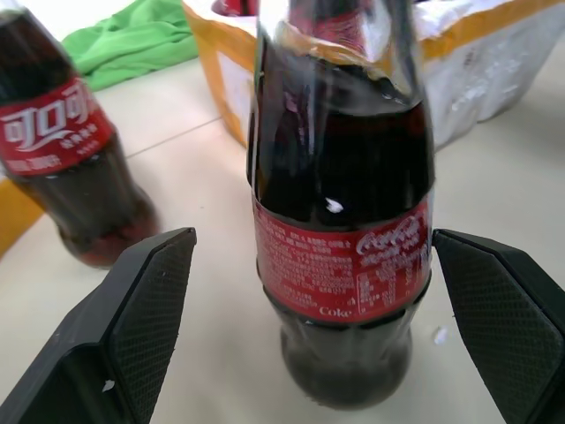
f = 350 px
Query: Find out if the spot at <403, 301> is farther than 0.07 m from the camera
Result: yes
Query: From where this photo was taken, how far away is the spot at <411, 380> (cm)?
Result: About 14.9 cm.
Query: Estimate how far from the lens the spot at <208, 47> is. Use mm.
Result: 241 mm, roughly.
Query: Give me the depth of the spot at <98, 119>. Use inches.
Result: 6.6 in from the camera.
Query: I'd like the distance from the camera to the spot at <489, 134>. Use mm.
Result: Looks like 273 mm.
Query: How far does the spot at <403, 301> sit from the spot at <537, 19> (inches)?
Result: roughly 9.7 in
